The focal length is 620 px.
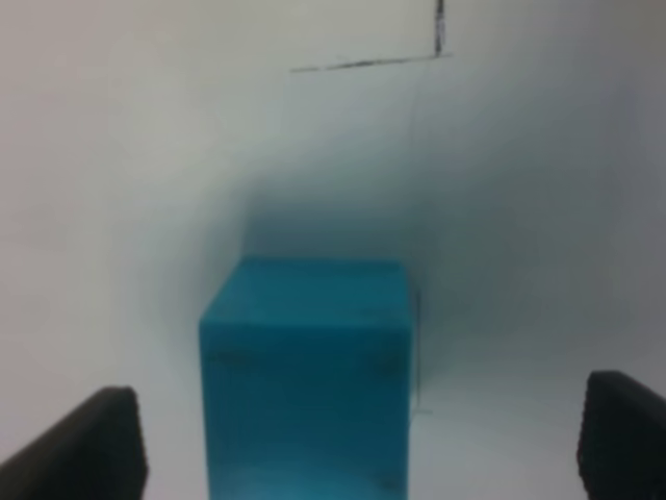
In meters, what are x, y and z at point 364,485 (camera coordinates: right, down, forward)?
(0.007, 0.044, 0.121)

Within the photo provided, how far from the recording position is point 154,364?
0.513 feet

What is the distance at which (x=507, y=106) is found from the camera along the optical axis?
133mm

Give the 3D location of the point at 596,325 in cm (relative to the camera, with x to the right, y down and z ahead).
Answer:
(6.0, 1.6, 14.2)

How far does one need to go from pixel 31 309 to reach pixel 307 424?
8.0 centimetres

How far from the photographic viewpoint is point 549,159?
0.134 meters

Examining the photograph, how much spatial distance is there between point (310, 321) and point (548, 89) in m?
0.069

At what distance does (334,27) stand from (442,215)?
4.7cm

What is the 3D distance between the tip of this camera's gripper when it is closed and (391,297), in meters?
0.024

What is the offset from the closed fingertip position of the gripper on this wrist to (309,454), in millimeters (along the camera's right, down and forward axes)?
(-9, 7, 0)

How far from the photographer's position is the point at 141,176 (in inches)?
5.68

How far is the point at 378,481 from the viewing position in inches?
4.74

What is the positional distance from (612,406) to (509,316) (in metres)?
0.039

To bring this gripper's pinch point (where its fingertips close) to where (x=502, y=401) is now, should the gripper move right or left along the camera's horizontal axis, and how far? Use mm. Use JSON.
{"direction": "right", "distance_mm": 36}

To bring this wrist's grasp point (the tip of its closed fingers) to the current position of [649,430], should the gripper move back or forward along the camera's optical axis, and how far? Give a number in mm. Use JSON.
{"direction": "back", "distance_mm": 24}

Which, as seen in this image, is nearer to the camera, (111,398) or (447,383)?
(111,398)

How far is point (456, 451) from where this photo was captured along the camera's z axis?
6.04 inches

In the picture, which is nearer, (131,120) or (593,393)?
(593,393)

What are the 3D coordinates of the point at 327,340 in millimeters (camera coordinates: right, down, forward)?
(-1, 16, 116)

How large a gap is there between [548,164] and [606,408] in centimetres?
5.2

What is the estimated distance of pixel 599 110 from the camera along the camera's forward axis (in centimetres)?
13.1

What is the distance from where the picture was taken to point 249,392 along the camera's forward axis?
118mm

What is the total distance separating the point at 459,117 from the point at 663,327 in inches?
2.58

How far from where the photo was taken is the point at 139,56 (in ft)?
0.455

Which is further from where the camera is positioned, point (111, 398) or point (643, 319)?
point (643, 319)
